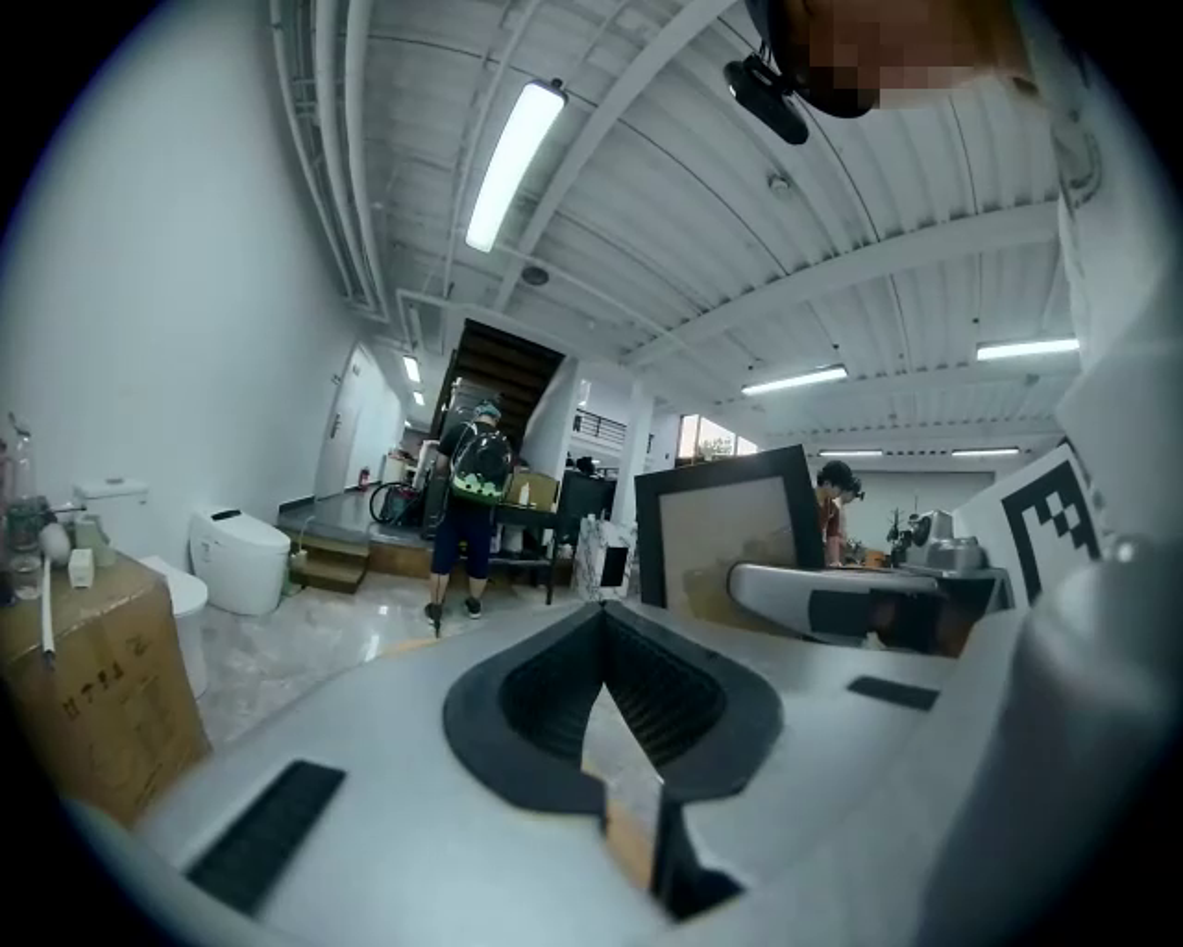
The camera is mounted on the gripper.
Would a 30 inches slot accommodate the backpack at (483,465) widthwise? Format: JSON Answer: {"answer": true}
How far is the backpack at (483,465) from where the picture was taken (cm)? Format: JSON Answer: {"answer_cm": 155.3}
